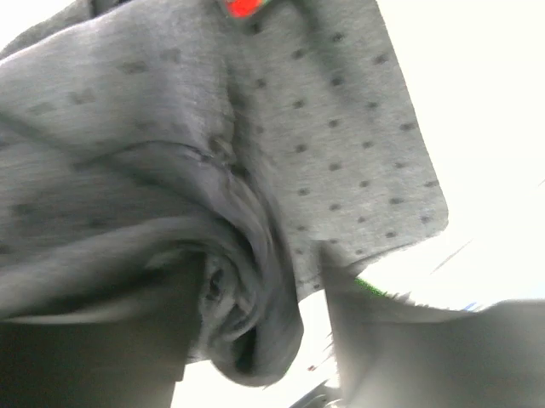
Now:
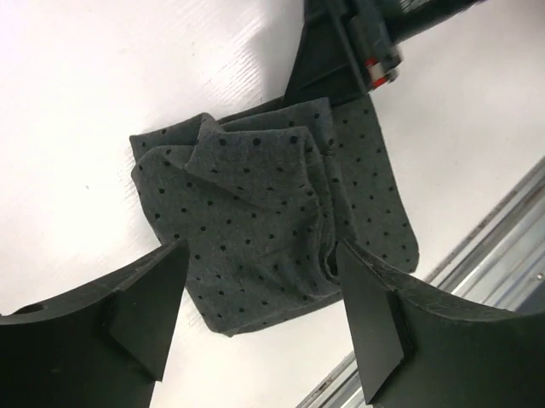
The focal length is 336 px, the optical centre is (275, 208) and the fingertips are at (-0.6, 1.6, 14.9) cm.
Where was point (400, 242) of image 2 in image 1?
[419, 212]
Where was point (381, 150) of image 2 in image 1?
[387, 59]
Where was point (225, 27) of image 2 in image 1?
out of view
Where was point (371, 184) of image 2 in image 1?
[366, 122]
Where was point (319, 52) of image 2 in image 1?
out of view
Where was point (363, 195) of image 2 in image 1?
[349, 143]
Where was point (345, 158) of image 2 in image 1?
[307, 79]
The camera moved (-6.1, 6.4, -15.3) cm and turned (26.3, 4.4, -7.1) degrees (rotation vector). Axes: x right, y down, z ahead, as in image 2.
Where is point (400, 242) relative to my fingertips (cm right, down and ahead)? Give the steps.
Match in image 1: (419, 212)
Lens distortion: small
With the camera's turn undone = (419, 212) rotated by (-26.3, -4.4, 7.1) degrees = (394, 395)
Parallax in y = 395 − 242 = 153 px
Pixels from centre = 395 − 208 = 187 px
Depth = (focal length × move down − pixels from centre × move ahead) ÷ parallax = (336 × 6.4 − 187 × (-15.3)) ÷ 153 = (2150.4 − (-2861.1)) ÷ 153 = 5011.5 ÷ 153 = 32.8 cm
Right of the camera ≈ 12.3 cm
Down from the camera ≈ 3.4 cm
Offset = (right, down, depth) − fingertips = (12.3, 3.4, 32.8) − (-0.6, 1.6, 14.9) = (12.9, 1.8, 17.9) cm
Would the fingertips close on that exact spot? no
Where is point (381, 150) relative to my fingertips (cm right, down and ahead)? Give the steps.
Match in image 1: (387, 59)
Lens distortion: small
With the camera's turn undone = (387, 59) rotated by (-26.3, -4.4, 7.1) degrees = (358, 235)
Parallax in y = 235 − 150 = 85 px
Pixels from centre = 235 − 208 = 27 px
Depth = (focal length × move down − pixels from centre × move ahead) ÷ parallax = (336 × 6.4 − 27 × (-15.3)) ÷ 85 = (2150.4 − (-413.1)) ÷ 85 = 2563.5 ÷ 85 = 30.2 cm
Right of the camera = (x − centre x) × depth ÷ focal length = (381 − 275) × 30.2 ÷ 336 = 9.5 cm
Down from the camera = (y − centre y) × depth ÷ focal length = (150 − 208) × 30.2 ÷ 336 = -5.2 cm
Offset = (right, down, depth) − fingertips = (9.5, -5.2, 30.2) − (-0.6, 1.6, 14.9) = (10.1, -6.8, 15.3) cm
Would the fingertips close on that exact spot? no
